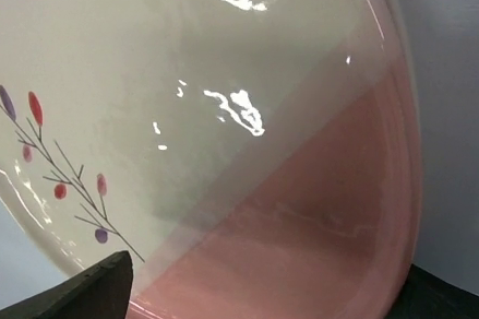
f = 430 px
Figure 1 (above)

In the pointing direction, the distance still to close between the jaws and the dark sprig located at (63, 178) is 5.3 centimetres.
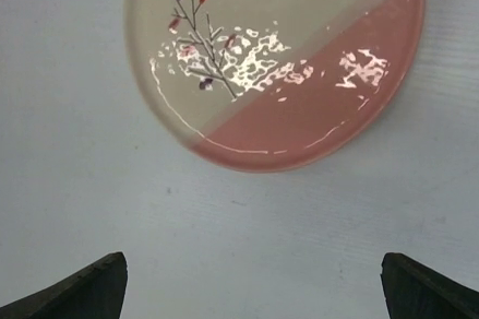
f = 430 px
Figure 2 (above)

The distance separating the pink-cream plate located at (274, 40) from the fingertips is 19.5 centimetres.
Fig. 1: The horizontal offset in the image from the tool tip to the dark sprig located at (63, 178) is 8.4 centimetres to the left.
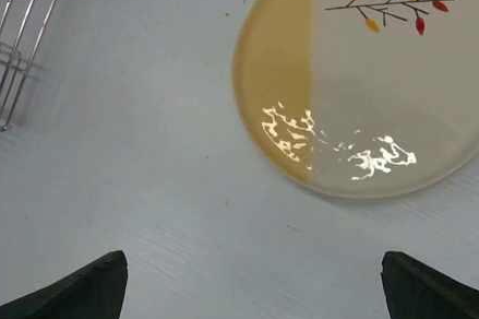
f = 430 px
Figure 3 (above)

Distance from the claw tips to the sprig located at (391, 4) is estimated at 26.1 centimetres.
